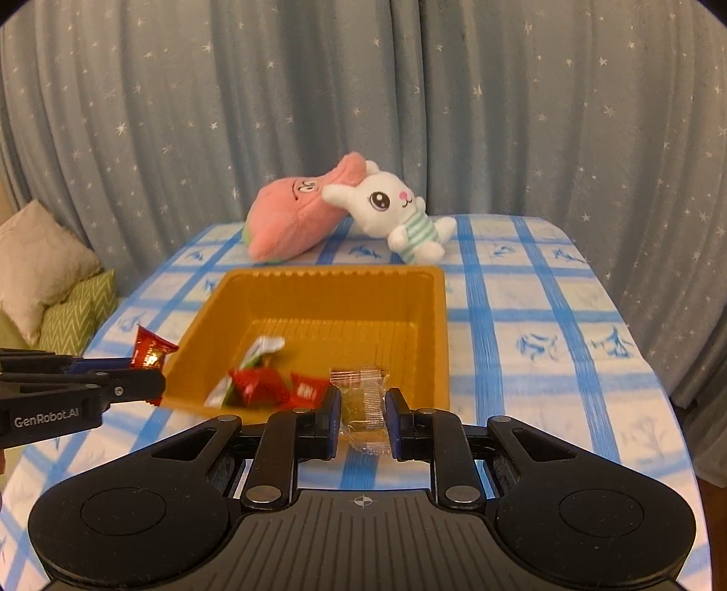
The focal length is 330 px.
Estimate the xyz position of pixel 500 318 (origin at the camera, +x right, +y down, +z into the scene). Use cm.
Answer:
(16.9, 0.5, 39.7)

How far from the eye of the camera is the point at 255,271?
40.9cm

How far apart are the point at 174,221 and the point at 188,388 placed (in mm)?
708

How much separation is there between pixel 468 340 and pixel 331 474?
21.1cm

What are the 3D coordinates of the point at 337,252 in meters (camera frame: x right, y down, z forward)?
(-0.043, -0.104, 0.569)

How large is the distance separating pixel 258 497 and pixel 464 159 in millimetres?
683

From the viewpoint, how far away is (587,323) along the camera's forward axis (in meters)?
0.37

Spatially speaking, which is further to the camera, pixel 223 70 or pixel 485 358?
pixel 223 70

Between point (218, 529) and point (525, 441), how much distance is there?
2.93 inches

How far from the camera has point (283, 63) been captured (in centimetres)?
55.0

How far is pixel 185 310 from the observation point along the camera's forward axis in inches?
18.87

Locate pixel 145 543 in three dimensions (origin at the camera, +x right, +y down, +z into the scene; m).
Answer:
(-0.035, 0.037, 0.037)

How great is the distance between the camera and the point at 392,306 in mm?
392

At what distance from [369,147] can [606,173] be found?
0.52 metres

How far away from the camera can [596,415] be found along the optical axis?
0.27 metres

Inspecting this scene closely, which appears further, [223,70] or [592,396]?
[223,70]

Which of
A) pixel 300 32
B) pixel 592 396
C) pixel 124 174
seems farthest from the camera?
pixel 124 174

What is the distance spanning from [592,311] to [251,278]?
449 mm

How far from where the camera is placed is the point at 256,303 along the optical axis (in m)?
0.42

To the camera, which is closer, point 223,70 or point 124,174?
point 223,70

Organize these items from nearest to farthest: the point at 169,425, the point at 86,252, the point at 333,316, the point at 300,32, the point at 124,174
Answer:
the point at 169,425 < the point at 333,316 < the point at 300,32 < the point at 124,174 < the point at 86,252

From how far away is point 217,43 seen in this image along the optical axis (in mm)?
507

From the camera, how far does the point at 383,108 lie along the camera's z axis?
54.5cm
